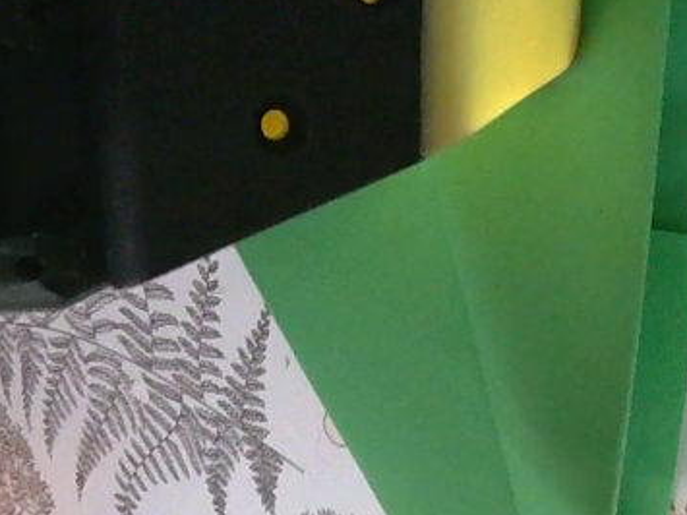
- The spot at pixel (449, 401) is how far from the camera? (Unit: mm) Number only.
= 129
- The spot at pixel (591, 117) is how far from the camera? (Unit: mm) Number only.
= 106
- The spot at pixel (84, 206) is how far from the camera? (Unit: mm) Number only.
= 81
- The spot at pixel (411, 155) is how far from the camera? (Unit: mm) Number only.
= 84
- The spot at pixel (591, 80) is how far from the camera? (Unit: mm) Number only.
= 105
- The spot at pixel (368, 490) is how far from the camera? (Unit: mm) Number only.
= 146
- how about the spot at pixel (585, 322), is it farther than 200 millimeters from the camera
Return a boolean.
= false
